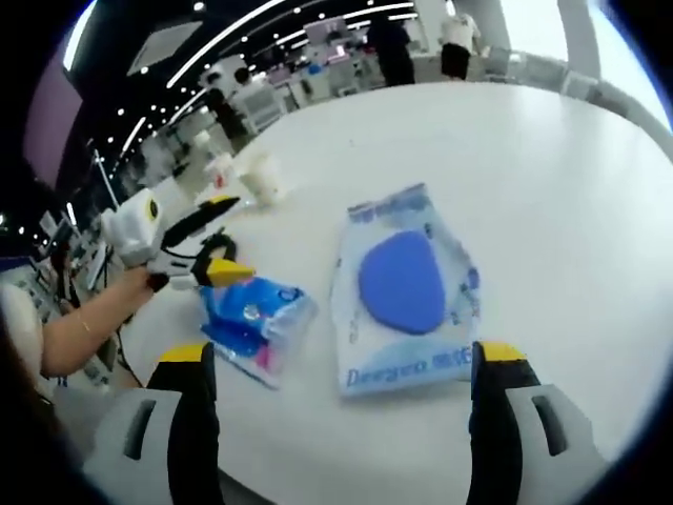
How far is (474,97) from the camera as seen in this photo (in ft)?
1.58

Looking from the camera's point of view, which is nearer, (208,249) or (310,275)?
(310,275)

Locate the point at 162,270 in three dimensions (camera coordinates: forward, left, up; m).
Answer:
(0.183, 0.192, -0.024)

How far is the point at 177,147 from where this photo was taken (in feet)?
12.04

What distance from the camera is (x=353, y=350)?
0.16 metres

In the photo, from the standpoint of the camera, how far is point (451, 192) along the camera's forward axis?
0.26m

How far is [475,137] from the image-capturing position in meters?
0.33

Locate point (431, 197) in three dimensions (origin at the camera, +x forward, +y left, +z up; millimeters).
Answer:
(263, -116, 66)

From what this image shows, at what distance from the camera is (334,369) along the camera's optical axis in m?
0.17

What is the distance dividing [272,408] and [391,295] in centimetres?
15.3

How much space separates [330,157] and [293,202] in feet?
0.47

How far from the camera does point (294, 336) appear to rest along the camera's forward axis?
0.20 metres

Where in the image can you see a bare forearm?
(79, 331)

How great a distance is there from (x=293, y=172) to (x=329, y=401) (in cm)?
41.8

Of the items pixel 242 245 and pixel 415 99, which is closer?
pixel 242 245

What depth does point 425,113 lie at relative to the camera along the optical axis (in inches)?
18.13

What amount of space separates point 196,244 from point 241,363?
32.2 centimetres

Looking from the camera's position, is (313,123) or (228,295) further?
(313,123)
